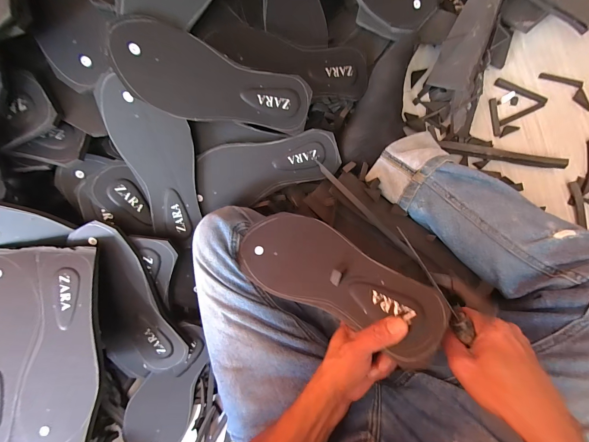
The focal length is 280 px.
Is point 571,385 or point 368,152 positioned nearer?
point 571,385

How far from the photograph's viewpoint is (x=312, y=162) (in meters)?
0.439

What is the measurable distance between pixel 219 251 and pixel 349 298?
0.177m

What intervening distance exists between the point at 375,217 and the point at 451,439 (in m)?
0.279

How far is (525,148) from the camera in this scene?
17.59 inches

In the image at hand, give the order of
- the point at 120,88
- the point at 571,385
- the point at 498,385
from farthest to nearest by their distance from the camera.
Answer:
the point at 120,88
the point at 571,385
the point at 498,385

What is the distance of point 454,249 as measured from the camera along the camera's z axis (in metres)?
0.380

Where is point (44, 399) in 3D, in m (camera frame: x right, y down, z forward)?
(-0.323, 0.232, 0.374)

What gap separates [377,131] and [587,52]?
38.7cm

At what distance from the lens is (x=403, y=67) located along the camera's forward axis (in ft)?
1.377

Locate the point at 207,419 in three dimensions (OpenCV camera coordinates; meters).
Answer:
(-0.143, 0.331, 0.467)

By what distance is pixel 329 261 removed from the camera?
1.068ft

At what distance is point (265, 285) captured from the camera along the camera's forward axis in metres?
0.348

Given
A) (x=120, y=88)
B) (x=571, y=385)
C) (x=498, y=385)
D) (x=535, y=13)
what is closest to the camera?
(x=498, y=385)

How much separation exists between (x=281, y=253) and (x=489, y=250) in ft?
0.869

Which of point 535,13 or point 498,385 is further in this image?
point 535,13

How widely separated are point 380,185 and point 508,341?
0.836 feet

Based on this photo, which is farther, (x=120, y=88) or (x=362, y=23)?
(x=362, y=23)

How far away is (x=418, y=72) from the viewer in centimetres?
48.2

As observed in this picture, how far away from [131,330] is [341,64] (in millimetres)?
535

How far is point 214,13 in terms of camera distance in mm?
382

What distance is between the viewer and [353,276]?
306 millimetres

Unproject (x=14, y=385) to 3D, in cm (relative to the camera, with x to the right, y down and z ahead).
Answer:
(-36.6, 21.6, 38.1)
